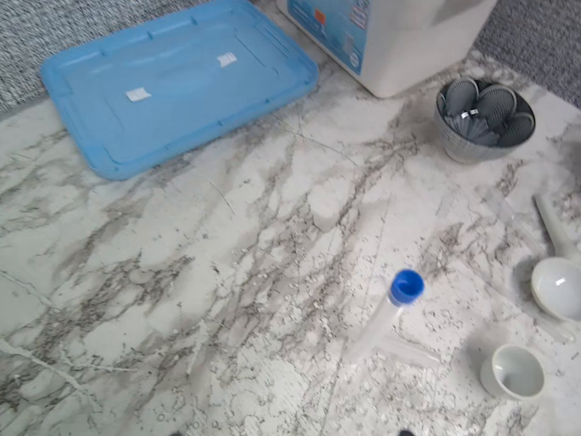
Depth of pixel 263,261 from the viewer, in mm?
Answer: 371 mm
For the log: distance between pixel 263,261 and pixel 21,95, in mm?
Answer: 429 mm
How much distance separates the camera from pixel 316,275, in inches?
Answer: 14.4 in
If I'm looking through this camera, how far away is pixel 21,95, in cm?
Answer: 50.7 cm
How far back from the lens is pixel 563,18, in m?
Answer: 0.561 m
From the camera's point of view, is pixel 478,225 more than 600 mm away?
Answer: no
